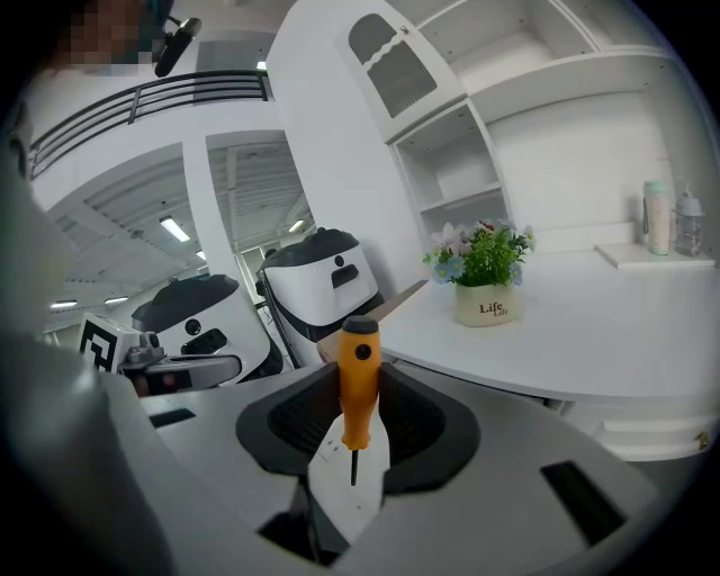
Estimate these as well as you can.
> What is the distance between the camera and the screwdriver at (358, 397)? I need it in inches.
It's 3.7 inches away.
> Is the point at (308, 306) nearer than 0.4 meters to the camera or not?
No
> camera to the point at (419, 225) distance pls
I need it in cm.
The point at (419, 225) sits about 54.0 centimeters away.
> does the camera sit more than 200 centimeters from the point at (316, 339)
No
